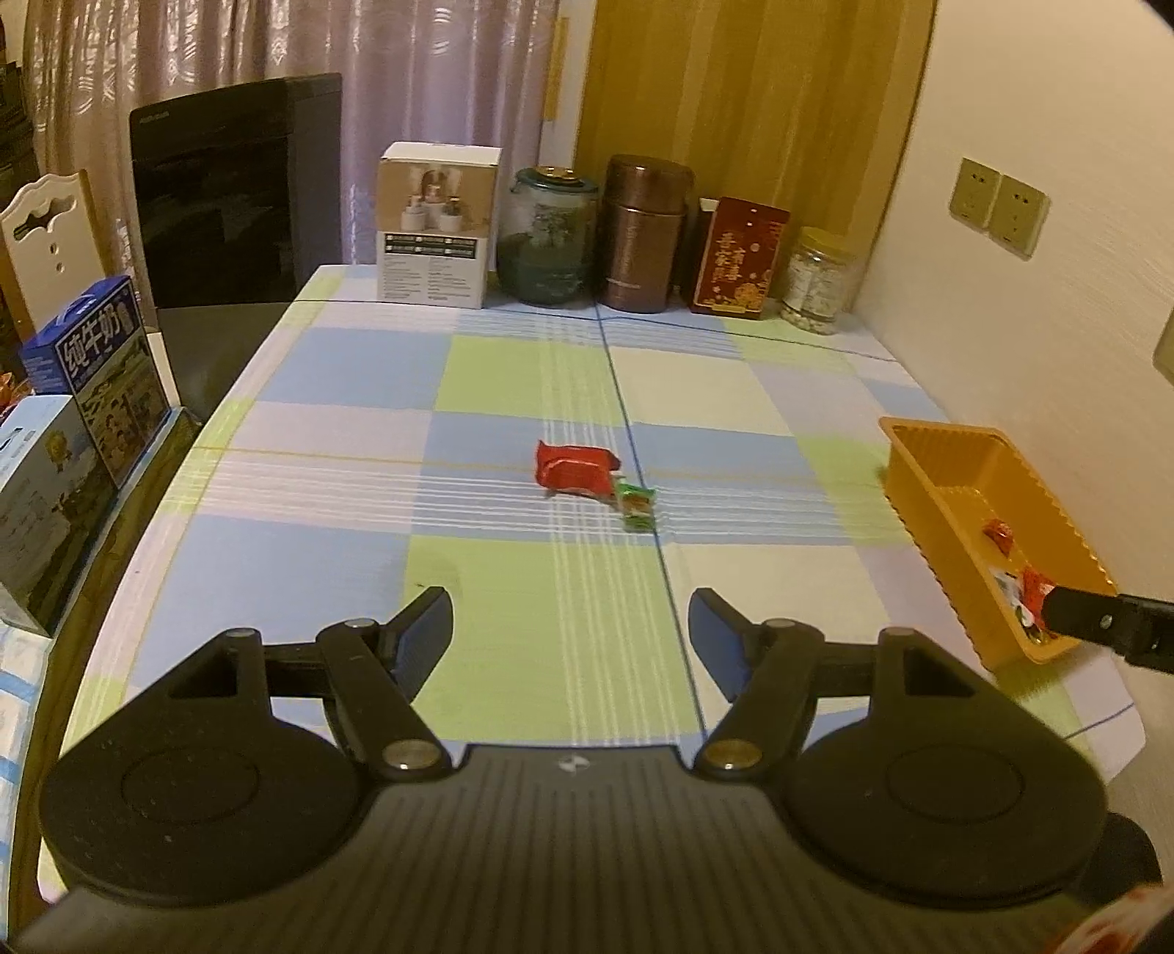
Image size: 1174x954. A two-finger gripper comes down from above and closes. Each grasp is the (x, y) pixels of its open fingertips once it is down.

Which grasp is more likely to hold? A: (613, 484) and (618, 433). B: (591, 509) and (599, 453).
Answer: B

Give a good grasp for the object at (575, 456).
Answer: [[525, 459], [620, 499]]

